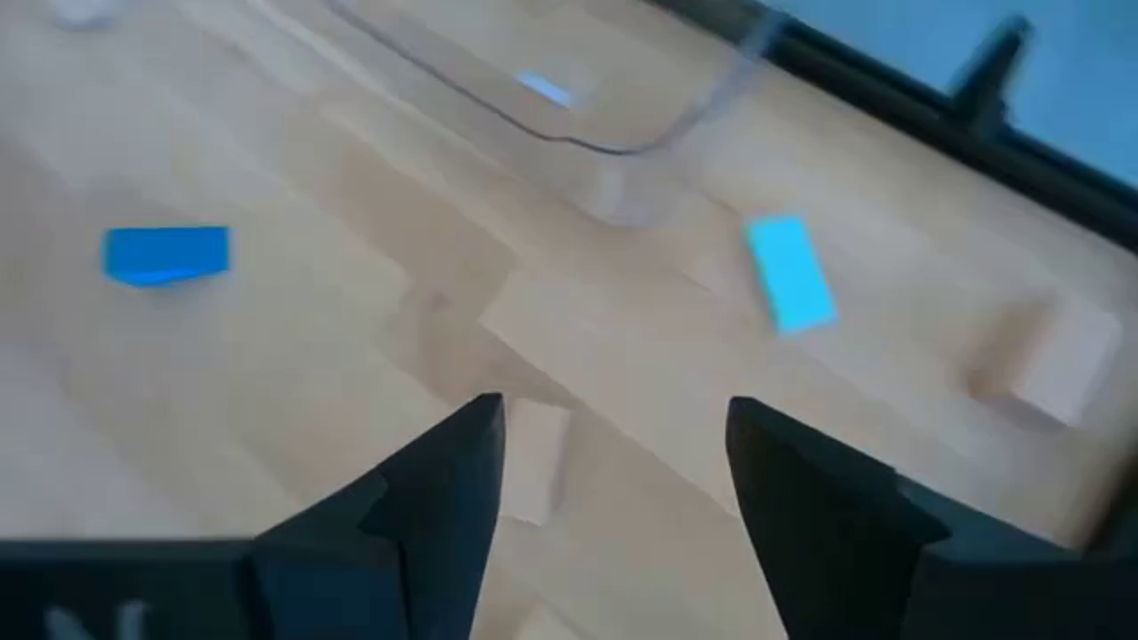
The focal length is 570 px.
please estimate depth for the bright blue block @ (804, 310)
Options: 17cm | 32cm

32cm

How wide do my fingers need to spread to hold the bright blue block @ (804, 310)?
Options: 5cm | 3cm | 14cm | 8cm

3cm

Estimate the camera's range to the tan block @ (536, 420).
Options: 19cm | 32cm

32cm

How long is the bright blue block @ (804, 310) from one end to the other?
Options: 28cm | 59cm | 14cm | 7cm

7cm

